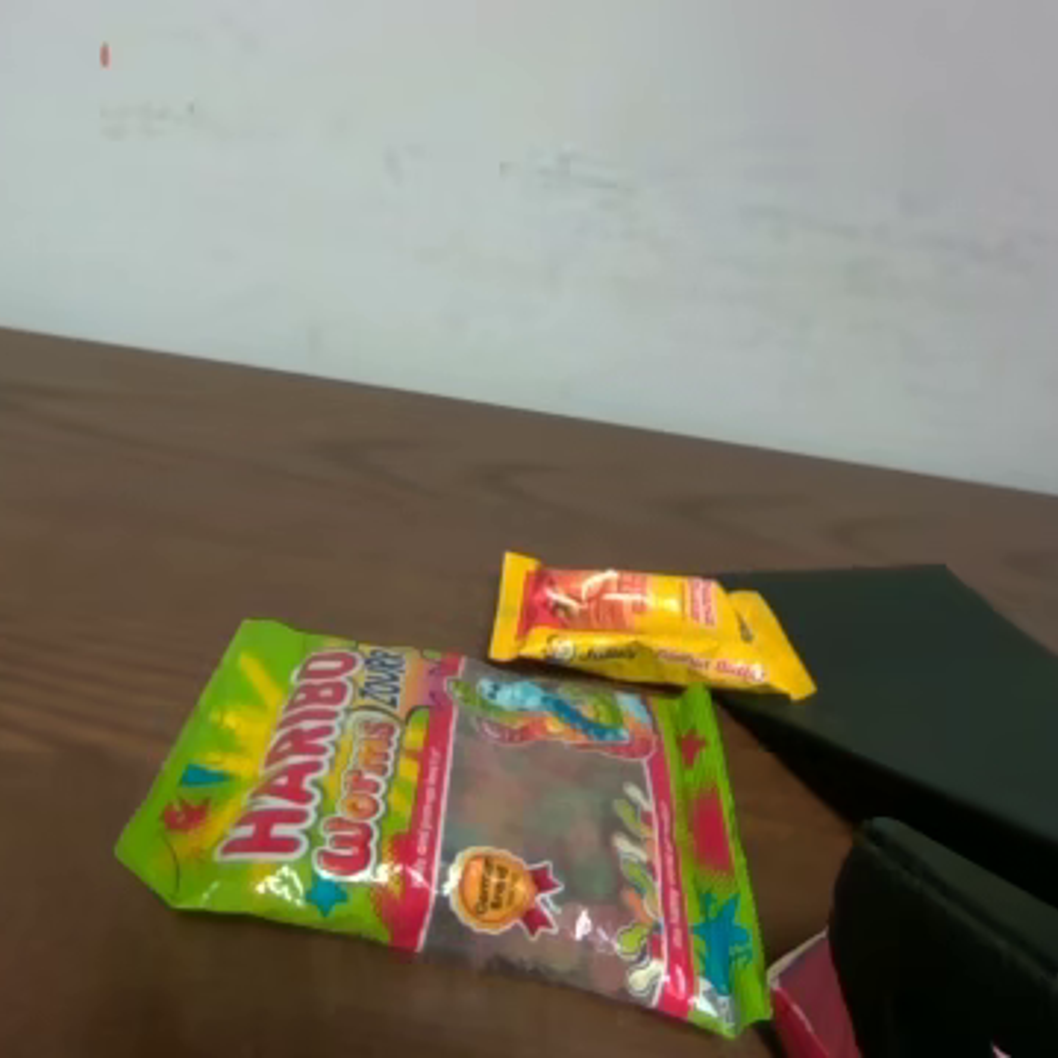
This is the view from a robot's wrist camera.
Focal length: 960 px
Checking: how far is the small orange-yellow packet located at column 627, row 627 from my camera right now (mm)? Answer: 376 mm
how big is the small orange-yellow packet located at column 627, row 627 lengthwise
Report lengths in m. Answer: 0.119 m
